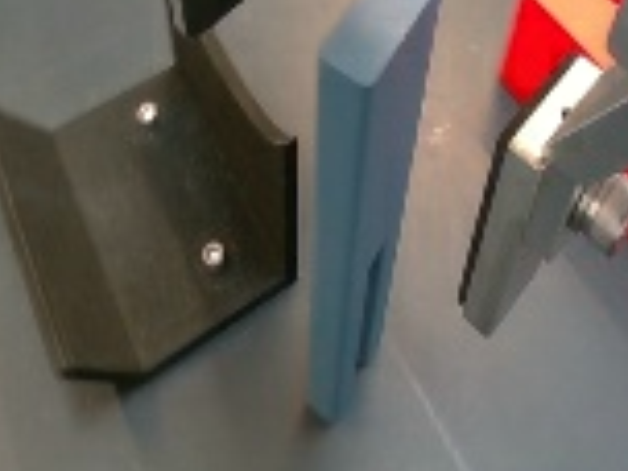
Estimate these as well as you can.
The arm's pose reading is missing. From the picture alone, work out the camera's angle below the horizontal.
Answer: around 55 degrees
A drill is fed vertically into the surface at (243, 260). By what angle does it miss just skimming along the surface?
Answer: around 89 degrees
